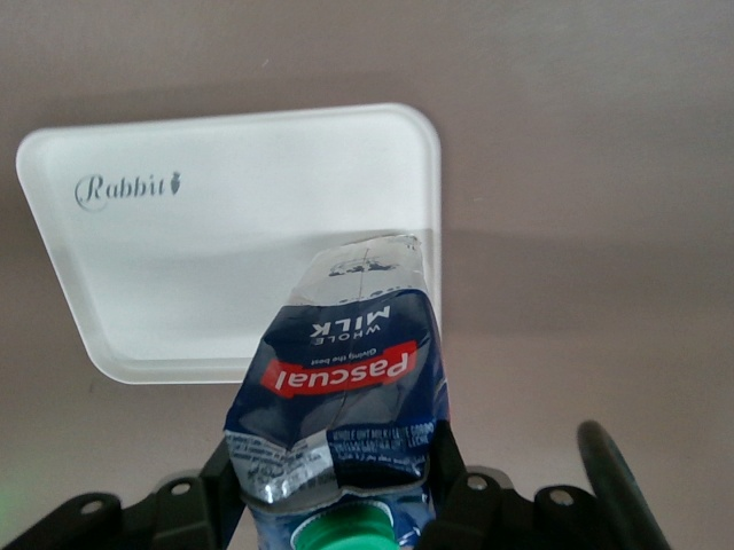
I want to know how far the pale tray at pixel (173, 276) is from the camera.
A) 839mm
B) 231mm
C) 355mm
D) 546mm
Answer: C) 355mm
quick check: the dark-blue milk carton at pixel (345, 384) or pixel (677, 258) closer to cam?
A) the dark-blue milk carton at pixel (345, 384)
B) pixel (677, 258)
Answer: A) the dark-blue milk carton at pixel (345, 384)
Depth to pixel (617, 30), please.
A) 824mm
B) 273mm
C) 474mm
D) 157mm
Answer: B) 273mm
